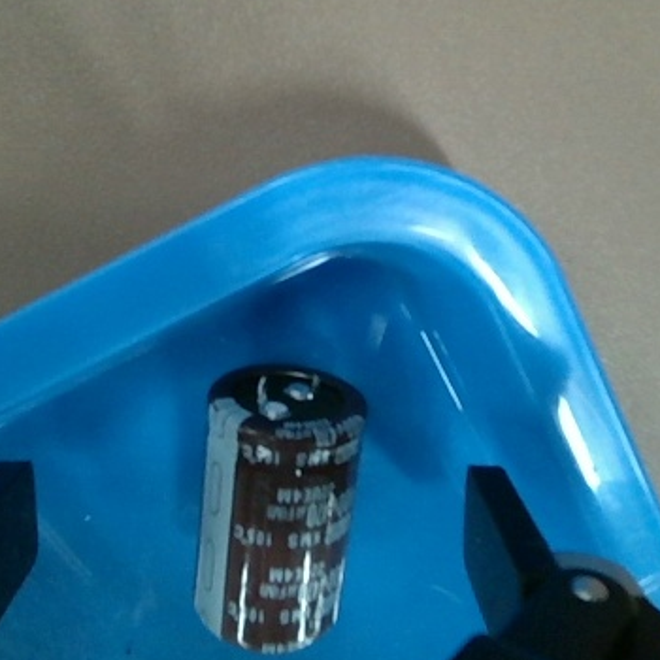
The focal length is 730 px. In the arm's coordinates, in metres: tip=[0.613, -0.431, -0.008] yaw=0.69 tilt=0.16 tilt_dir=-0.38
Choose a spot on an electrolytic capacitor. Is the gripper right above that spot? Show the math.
Electrolytic capacitor: pixel (285, 506)
Going straight down, the gripper lands at: (250, 505)
Offset right in the picture ≈ 0.006 m
Offset up in the picture ≈ 0.023 m
Picture right, in the arm's axes = (cos(yaw), sin(yaw)) = (cos(0.69), sin(0.69)) = (0.771, 0.637)
Picture up, in the arm's axes = (-sin(yaw), cos(yaw)) = (-0.637, 0.771)
Move = offset right · picture right + offset up · picture up = 0.006 · (0.771, 0.637) + 0.023 · (-0.637, 0.771) = (-0.010, 0.022) m
Goal = tip + move = (0.613, -0.431) + (-0.010, 0.022) = (0.603, -0.409) m
Distance to move = √((-0.010)² + 0.022²) = 0.024 m
Lined up (within 0.02 m)? 0.024 ≥ 0.02, so no
